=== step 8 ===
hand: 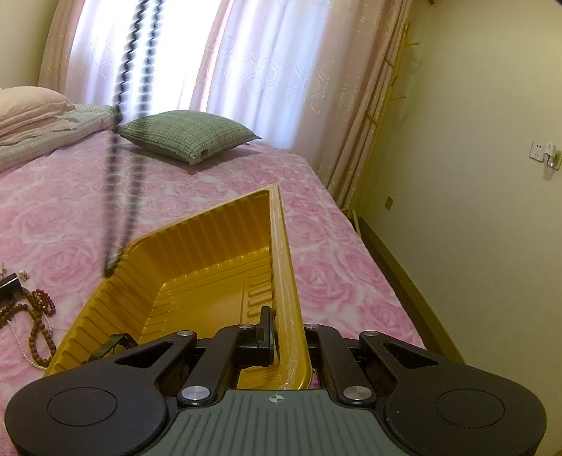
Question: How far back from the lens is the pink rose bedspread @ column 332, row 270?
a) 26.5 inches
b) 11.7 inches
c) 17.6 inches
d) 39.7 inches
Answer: c)

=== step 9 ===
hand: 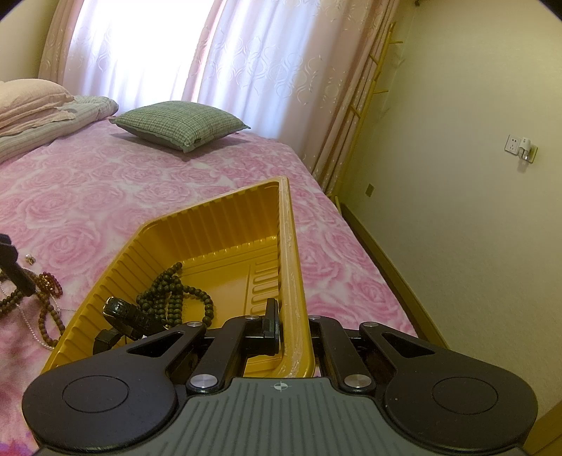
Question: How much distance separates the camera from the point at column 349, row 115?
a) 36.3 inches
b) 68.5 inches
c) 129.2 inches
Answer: b)

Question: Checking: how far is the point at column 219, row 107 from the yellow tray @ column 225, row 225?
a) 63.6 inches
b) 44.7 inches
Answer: a)

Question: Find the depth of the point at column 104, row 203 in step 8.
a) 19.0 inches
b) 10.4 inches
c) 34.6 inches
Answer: a)

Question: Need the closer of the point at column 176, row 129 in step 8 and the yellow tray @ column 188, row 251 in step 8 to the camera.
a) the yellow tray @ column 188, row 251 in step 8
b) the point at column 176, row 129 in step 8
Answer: a)

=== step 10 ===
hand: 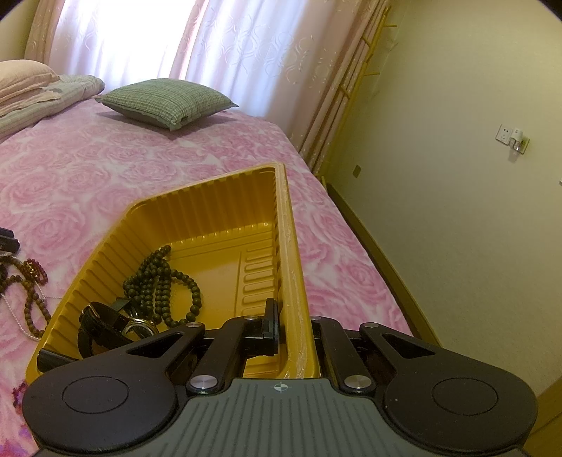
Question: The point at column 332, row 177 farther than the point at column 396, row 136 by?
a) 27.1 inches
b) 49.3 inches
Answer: a)

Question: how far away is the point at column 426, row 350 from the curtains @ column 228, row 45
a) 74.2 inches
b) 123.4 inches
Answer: a)

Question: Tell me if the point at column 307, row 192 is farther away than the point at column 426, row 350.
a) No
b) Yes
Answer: b)

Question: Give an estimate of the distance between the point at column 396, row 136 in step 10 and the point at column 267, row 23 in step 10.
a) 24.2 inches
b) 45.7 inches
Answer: b)

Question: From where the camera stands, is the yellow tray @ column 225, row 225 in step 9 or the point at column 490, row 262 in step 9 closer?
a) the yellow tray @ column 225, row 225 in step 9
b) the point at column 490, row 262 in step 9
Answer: a)

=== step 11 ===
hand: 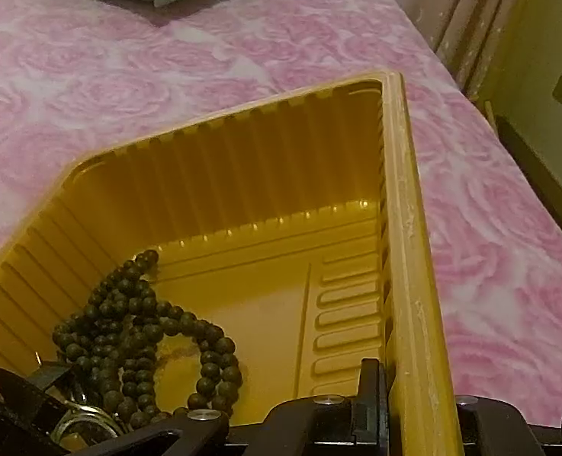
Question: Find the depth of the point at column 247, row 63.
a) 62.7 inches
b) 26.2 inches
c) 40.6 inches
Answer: b)

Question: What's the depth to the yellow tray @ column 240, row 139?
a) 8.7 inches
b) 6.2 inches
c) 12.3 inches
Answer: c)

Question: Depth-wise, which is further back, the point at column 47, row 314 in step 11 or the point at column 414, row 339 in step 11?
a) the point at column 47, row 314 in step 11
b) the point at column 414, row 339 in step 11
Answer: a)

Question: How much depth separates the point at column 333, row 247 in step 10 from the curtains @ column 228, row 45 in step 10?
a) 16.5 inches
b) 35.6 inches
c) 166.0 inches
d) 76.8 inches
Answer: b)

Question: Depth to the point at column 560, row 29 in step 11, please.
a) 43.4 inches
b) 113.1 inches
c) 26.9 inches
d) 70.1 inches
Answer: d)

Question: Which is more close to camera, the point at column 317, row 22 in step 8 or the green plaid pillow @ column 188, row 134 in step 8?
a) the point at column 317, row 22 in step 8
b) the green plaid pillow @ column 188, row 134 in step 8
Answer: b)

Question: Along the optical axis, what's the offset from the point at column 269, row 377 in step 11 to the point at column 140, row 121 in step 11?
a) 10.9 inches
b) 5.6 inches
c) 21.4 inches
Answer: a)

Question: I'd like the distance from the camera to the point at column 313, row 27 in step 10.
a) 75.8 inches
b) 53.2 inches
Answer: b)

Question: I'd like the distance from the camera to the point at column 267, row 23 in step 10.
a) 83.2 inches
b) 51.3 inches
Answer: b)

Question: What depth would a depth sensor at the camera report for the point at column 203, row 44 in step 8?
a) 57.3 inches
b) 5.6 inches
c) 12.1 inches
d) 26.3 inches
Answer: a)

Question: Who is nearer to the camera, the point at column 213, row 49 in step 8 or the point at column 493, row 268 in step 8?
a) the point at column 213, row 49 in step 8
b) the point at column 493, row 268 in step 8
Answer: b)

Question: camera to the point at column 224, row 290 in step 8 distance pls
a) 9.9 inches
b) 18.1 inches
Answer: a)

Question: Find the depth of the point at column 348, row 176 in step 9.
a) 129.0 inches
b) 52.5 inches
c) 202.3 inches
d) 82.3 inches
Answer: d)

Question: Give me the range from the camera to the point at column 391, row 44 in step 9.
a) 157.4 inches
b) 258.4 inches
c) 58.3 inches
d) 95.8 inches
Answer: c)

